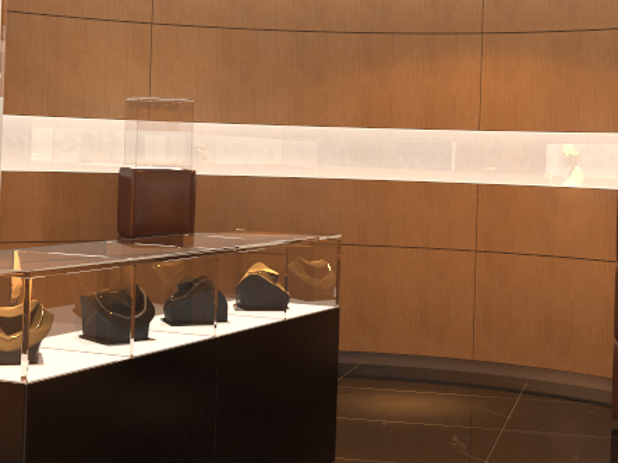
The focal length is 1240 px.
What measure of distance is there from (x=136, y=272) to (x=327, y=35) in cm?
522

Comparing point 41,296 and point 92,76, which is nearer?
point 41,296

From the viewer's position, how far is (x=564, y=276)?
9013 millimetres

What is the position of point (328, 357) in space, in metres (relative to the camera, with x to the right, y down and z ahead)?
(0.10, 0.64, 6.37)

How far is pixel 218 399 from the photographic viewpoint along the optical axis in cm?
538

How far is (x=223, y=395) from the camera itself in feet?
17.8

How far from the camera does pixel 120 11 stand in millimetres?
9396

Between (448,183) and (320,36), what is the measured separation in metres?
1.53

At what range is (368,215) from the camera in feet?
31.7

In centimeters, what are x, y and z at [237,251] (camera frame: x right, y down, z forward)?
(-31, 9, 547)

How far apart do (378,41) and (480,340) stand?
8.02ft

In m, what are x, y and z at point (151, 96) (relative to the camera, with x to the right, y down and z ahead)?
(-1.20, -1.03, 9.52)

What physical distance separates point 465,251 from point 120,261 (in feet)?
16.9

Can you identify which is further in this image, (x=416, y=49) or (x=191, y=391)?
(x=416, y=49)

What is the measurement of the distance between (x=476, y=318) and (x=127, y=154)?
2885 mm

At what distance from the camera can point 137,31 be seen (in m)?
9.45

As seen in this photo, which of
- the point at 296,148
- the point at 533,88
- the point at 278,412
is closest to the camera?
the point at 278,412

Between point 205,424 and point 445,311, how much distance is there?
14.7 feet

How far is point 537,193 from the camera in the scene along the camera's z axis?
912cm

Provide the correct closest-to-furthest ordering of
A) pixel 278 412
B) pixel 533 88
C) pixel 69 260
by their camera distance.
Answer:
pixel 69 260 → pixel 278 412 → pixel 533 88

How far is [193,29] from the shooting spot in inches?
377

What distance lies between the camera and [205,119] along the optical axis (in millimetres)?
9647

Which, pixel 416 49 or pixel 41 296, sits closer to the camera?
pixel 41 296
